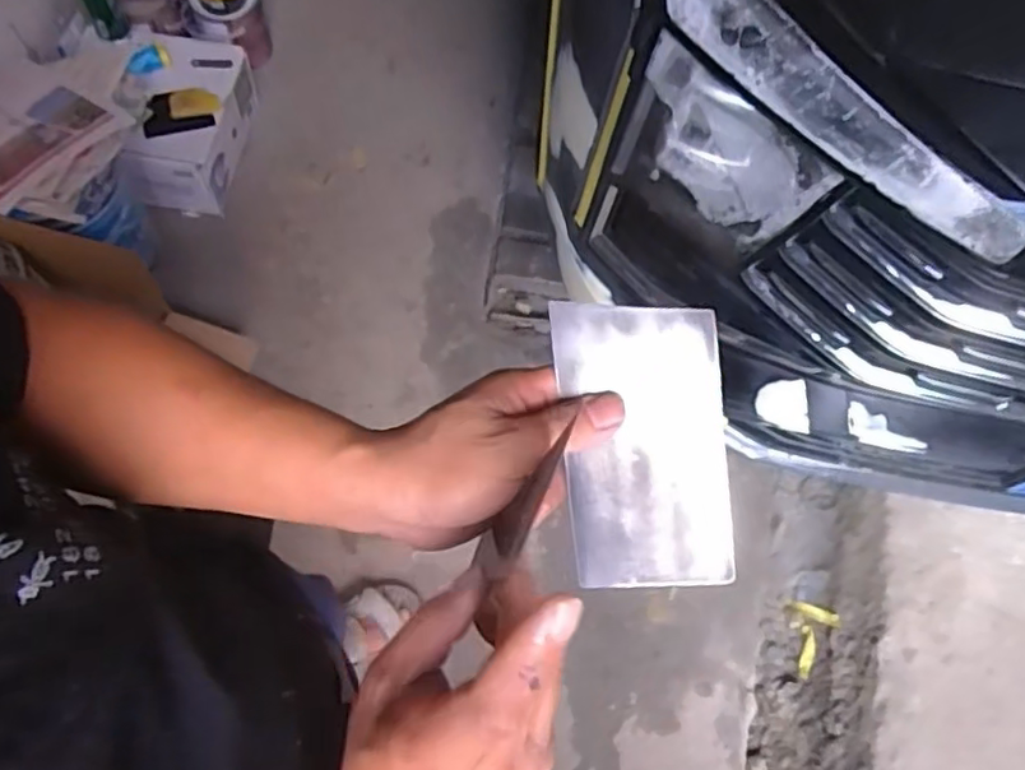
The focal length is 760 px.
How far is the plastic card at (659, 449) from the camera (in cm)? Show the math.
Endpoints: (632, 307), (654, 588)
Actual span ~ 13.1 cm
Apparent span = sqrt((654 - 632)**2 + (588 - 307)**2) = 282 px
Distance = focal length * actual span / apparent span = 760 * 13.1 / 282 = 35.3 cm
